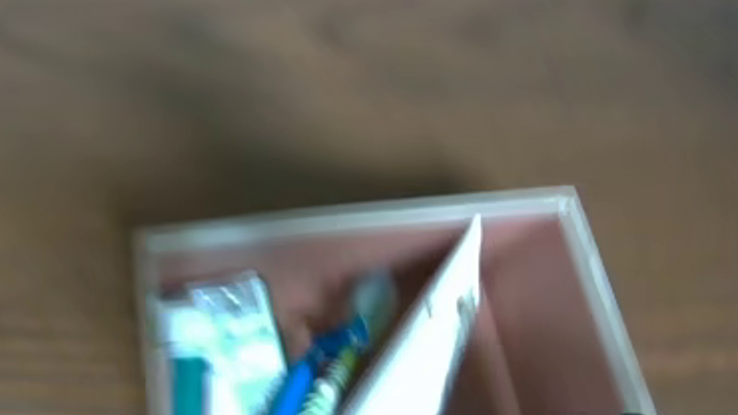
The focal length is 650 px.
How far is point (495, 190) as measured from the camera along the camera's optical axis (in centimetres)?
40.8

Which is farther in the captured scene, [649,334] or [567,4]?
[567,4]

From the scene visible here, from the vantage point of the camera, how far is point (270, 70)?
391 mm

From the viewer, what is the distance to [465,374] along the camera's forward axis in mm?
350

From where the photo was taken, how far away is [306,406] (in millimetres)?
285

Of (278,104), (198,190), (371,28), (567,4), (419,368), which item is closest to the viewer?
(419,368)

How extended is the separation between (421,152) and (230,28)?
140 mm

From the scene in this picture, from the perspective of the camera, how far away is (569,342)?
308 millimetres

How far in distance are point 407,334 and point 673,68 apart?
0.330 m

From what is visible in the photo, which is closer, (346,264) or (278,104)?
(346,264)

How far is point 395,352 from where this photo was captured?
0.922 ft

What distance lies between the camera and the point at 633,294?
0.407m

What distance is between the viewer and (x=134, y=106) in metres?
0.353

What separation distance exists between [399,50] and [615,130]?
154 mm

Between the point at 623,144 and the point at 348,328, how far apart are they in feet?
0.809

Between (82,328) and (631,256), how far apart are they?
32.2cm

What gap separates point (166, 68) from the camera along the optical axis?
14.53 inches

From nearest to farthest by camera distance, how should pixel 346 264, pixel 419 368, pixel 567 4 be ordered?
1. pixel 419 368
2. pixel 346 264
3. pixel 567 4

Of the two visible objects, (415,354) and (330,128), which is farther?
(330,128)

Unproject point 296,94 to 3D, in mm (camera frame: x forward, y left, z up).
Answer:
(389, 45, 68)

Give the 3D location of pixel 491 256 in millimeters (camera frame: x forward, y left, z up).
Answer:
(357, -64, -26)

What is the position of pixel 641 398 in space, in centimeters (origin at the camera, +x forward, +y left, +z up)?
(27.7, -10.9, -7.8)

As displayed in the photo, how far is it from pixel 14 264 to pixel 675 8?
496mm
